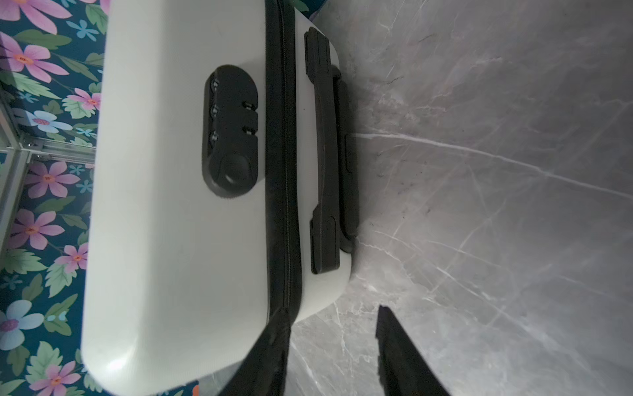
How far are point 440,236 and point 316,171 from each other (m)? about 0.119 m
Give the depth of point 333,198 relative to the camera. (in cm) about 20.5 cm
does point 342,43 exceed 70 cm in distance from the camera no
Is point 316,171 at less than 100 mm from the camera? no
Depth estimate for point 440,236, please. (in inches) about 7.5 in
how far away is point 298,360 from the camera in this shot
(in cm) about 30.6 cm
